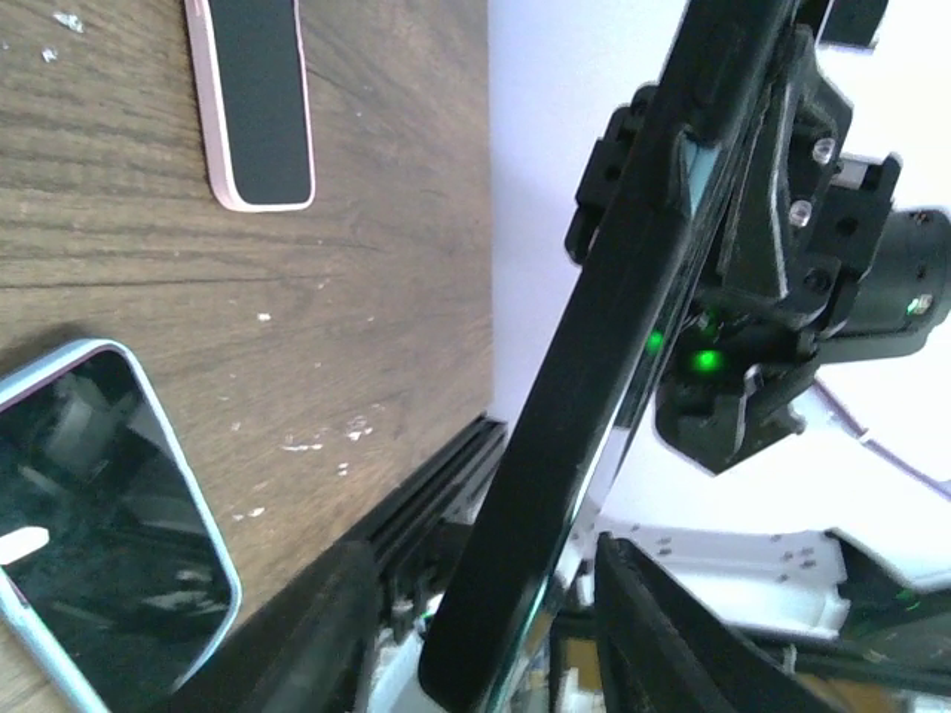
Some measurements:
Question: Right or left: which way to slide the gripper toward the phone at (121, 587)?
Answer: To line up with the phone at (121, 587), the gripper must shift left.

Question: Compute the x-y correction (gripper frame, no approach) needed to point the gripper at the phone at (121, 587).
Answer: To line the gripper up with the phone at (121, 587) in its own frame, it should move 5.5 inches left and 4.0 inches down.

